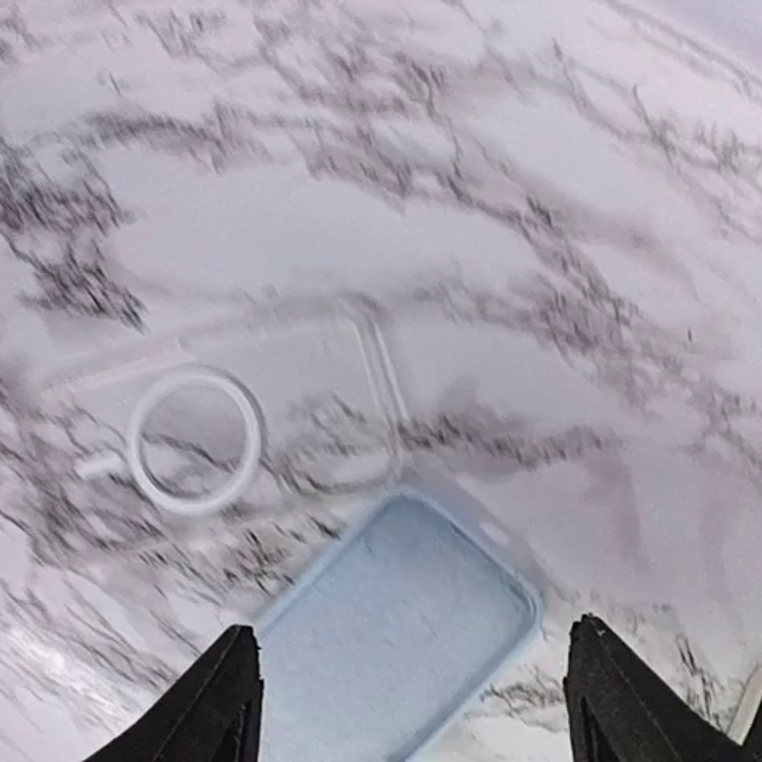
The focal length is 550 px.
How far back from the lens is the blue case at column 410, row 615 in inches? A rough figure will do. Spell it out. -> seven inches
